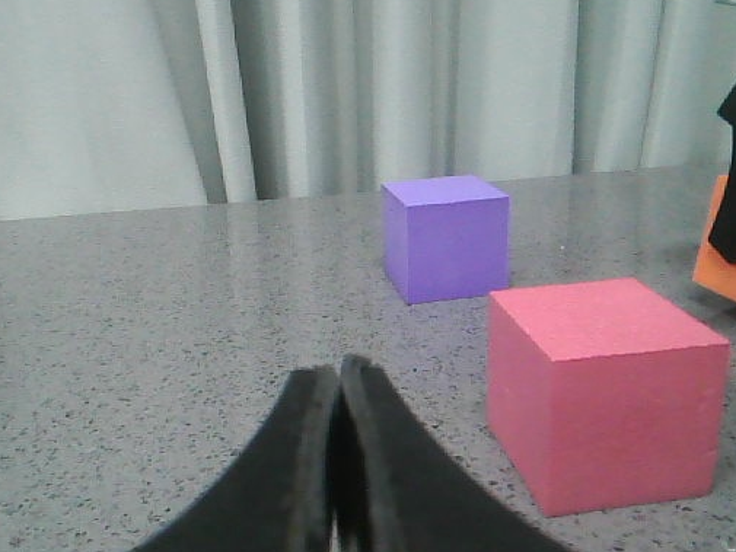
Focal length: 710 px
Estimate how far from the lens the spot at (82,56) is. Maybe 57.9 cm.
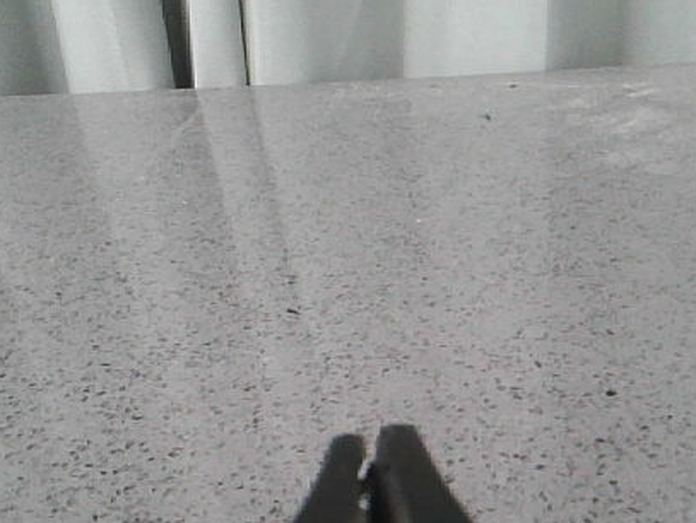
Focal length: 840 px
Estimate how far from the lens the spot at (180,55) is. Maybe 68.2 cm.
